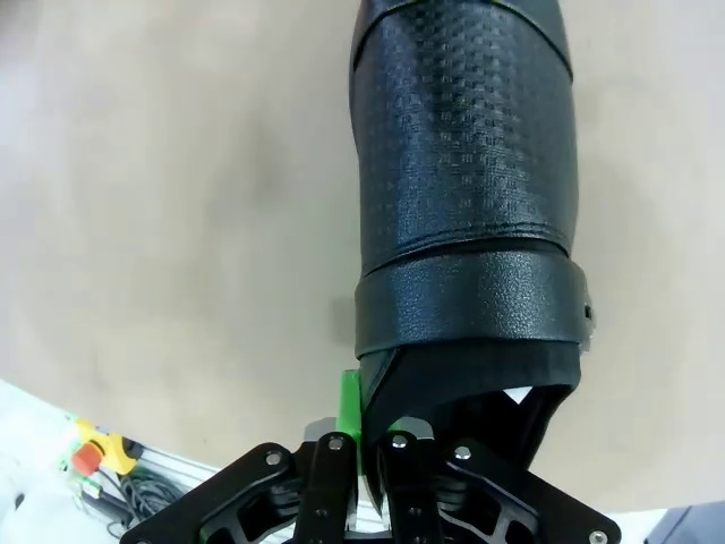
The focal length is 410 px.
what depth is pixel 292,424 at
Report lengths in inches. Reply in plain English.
In this image, the depth of pixel 292,424 is roughly 9.8 inches.
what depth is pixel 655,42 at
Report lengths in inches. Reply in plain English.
In this image, the depth of pixel 655,42 is roughly 5.4 inches.
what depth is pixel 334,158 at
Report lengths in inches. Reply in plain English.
In this image, the depth of pixel 334,158 is roughly 7.3 inches.
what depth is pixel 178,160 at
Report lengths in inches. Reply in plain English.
In this image, the depth of pixel 178,160 is roughly 7.8 inches.
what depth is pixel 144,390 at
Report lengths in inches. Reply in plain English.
In this image, the depth of pixel 144,390 is roughly 10.4 inches.
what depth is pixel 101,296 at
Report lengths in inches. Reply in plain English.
In this image, the depth of pixel 101,296 is roughly 9.5 inches.
